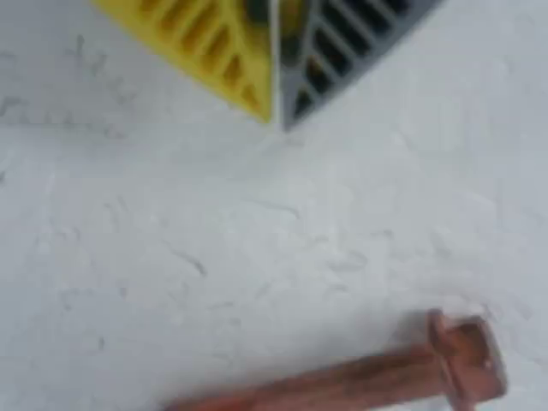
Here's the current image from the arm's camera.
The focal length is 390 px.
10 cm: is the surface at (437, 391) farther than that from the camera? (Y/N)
Y
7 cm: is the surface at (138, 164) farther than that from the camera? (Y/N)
Y
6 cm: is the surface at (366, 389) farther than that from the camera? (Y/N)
Y
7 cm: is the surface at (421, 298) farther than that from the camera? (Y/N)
Y
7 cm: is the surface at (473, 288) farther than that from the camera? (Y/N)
Y
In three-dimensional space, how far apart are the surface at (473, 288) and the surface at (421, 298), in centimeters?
2.1 cm
